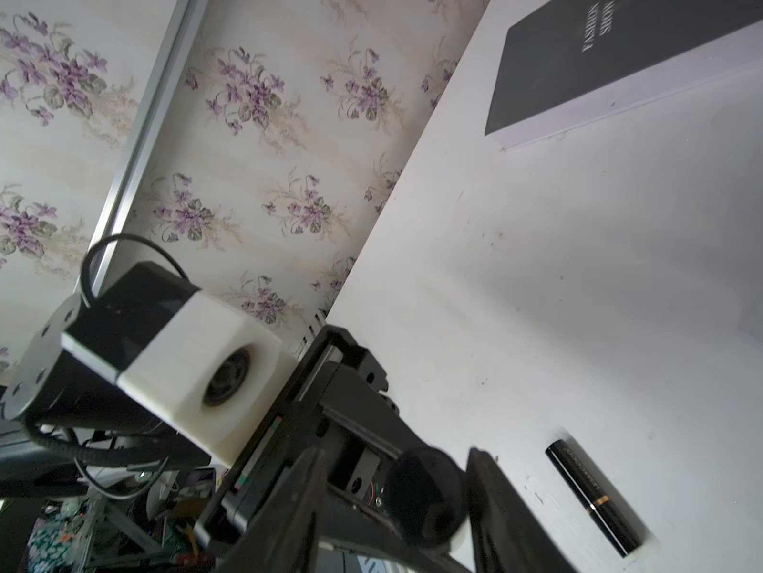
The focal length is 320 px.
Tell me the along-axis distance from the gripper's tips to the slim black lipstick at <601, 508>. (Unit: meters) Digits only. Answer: 0.087
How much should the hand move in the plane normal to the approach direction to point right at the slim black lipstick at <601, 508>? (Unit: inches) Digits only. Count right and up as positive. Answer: (6.3, -6.5)
